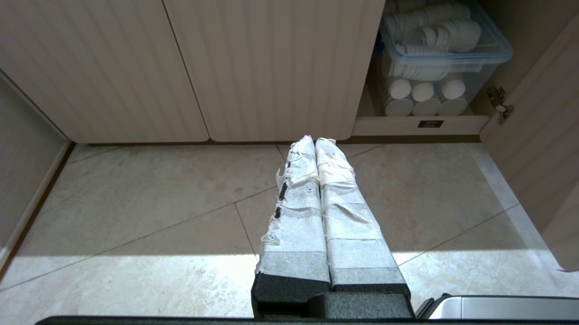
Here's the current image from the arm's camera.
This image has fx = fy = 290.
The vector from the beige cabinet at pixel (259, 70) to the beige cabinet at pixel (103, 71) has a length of 36.5 centimeters.
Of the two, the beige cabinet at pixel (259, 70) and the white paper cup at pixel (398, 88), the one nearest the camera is the beige cabinet.
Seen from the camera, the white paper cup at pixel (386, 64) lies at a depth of 80.1 centimeters.
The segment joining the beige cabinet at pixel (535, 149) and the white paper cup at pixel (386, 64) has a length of 42.4 centimeters.
